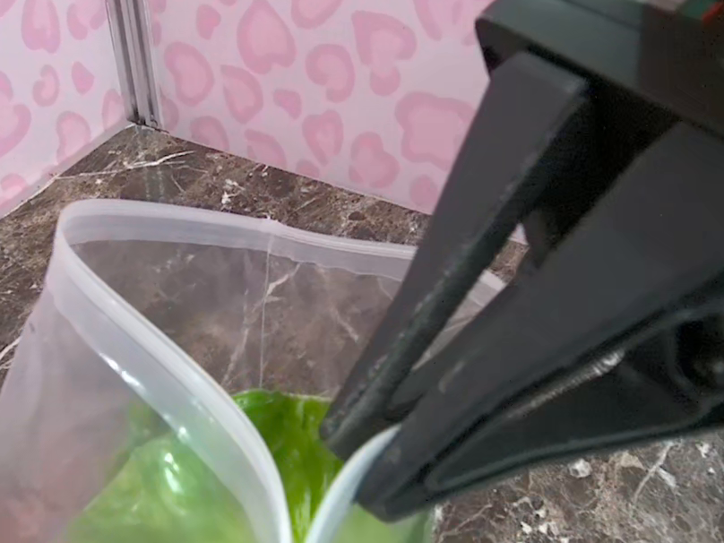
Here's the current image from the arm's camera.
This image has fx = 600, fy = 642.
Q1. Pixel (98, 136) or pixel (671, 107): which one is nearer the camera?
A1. pixel (671, 107)

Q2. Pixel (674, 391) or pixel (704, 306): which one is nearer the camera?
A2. pixel (704, 306)

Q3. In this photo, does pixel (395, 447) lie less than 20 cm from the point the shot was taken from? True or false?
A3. true

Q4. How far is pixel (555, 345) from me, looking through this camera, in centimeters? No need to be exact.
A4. 10 cm

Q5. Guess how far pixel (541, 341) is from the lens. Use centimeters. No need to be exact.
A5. 10 cm

